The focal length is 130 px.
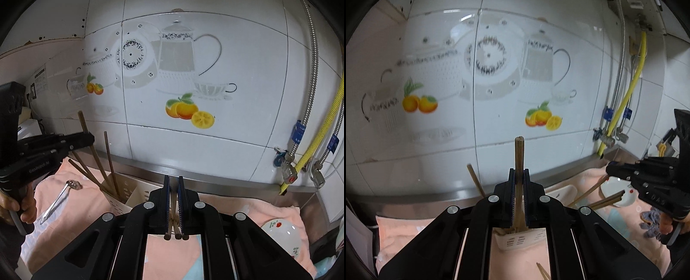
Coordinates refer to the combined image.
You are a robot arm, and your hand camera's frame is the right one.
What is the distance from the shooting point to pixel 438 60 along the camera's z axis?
0.144m

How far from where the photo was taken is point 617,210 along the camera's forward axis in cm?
33.4

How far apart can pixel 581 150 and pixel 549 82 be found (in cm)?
26.6

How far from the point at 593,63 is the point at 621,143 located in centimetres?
46.7

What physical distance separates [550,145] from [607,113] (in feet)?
0.719

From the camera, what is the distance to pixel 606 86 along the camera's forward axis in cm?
32.3

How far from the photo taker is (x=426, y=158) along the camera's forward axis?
8.09 inches

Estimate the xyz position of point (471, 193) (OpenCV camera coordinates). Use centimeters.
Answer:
(-11.0, 12.2, 26.9)

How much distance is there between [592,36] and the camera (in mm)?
221

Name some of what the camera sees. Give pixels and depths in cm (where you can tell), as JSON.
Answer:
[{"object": "pink cloth", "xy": [399, 232]}, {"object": "white slotted holder", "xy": [518, 239], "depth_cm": 20.0}, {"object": "chopstick", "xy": [519, 155]}, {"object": "white bowl", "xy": [627, 198]}]

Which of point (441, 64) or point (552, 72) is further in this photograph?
point (552, 72)

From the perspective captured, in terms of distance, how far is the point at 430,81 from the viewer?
153 millimetres

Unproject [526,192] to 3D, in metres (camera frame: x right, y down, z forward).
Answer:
(0.005, 0.038, 0.091)

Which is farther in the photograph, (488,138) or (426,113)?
(488,138)

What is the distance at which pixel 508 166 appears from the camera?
0.983ft

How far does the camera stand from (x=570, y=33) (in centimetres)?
20.1

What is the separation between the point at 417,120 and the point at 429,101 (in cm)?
4.0

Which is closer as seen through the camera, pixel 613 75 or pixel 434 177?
pixel 434 177
